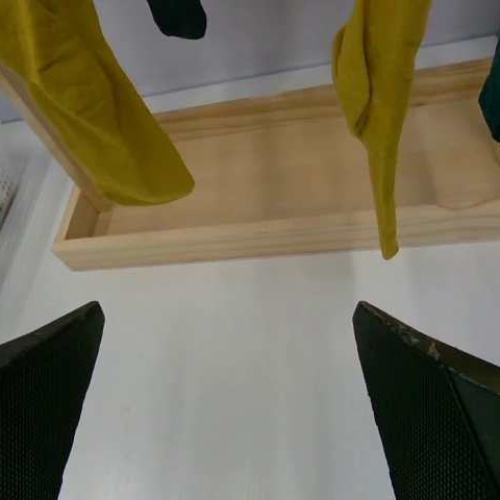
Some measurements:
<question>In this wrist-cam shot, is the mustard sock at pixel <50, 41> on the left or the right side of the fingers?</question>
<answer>left</answer>
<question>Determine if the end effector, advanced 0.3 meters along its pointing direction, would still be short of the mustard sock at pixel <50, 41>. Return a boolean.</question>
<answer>false</answer>
